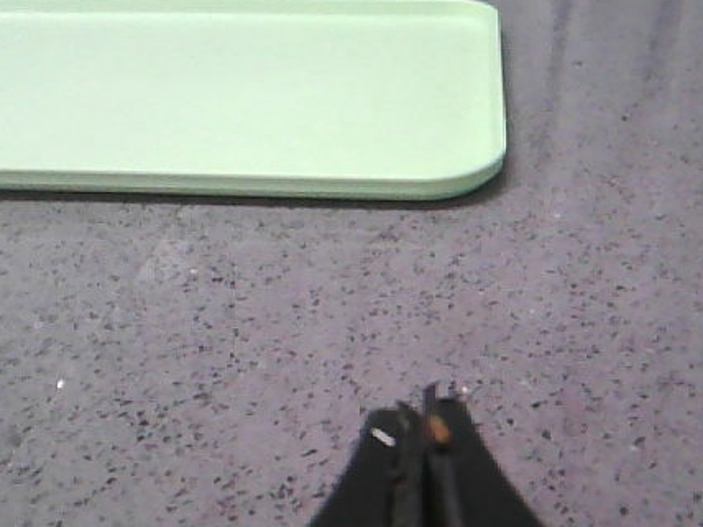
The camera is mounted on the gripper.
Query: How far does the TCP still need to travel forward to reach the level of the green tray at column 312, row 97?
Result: Close to 318 millimeters.
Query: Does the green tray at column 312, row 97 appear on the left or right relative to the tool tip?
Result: Should be left.
